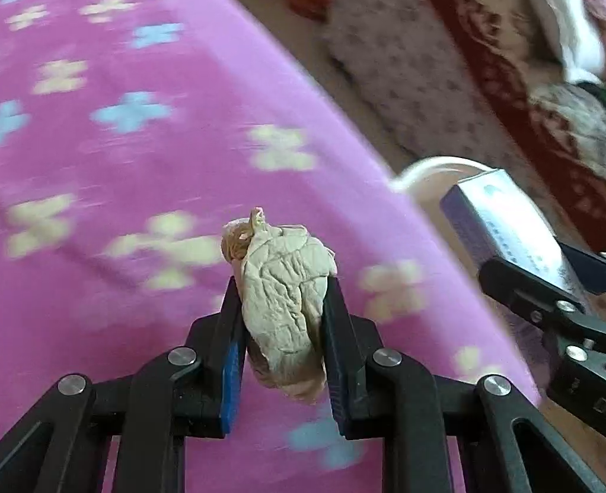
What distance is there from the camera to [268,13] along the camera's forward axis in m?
1.032

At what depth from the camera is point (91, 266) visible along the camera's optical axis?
0.155m

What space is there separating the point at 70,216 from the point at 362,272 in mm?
158

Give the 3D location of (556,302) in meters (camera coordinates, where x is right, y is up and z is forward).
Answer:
(0.098, -0.025, 0.117)

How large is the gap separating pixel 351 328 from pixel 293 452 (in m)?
0.093

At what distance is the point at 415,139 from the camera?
840 mm

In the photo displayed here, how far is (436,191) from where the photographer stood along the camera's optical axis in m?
0.422

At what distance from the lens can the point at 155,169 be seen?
0.616ft

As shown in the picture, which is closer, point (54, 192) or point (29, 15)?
point (54, 192)

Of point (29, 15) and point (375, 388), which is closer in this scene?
point (375, 388)

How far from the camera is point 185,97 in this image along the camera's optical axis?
216mm

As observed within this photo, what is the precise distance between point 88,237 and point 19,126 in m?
0.102

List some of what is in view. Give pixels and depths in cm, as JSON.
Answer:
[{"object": "crumpled tissue", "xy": [284, 289], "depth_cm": 10.1}, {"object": "box", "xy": [494, 218], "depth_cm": 15.1}]

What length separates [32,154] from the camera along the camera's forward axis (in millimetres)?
168

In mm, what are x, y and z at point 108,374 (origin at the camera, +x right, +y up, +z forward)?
(-84, -59, 138)

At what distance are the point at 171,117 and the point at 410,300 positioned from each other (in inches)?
7.04

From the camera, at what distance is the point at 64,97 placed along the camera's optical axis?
0.625ft

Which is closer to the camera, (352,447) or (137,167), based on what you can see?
(352,447)
